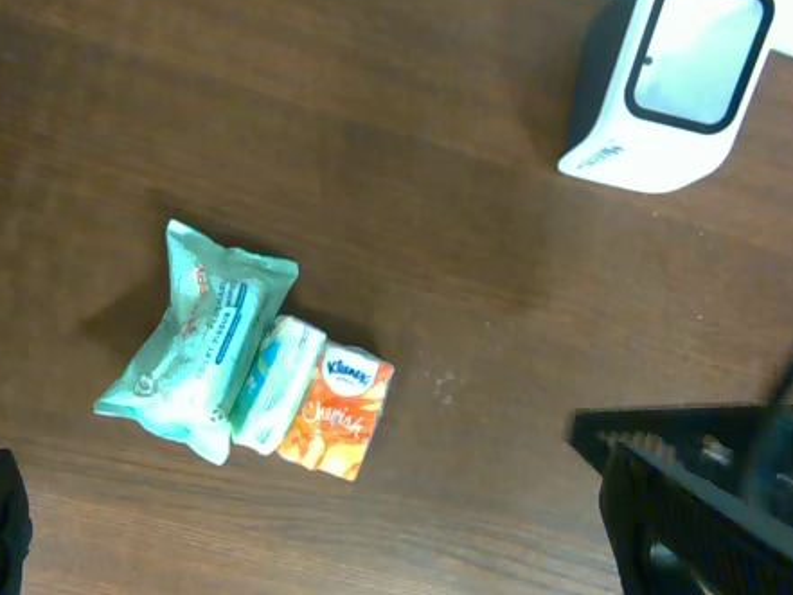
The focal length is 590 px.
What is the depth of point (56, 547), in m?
0.348
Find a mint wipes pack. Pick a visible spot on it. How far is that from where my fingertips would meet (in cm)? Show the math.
Where the fingertips would meet: pixel (313, 479), depth ≈ 9.5 cm
Mint wipes pack: pixel (175, 390), depth ≈ 32.0 cm
Forward = object depth - fingertip depth = 32.0 - 9.5 = 22.5 cm
Right of the fingertips ≈ -7.8 cm
Down from the fingertips ≈ 3.1 cm
Straight-line distance = sqrt(forward^2 + right^2 + down^2) = sqrt(22.5^2 + (-7.8)^2 + 3.1^2) = 24.0 cm
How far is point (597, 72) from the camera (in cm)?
37.4
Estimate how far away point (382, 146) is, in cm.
39.2
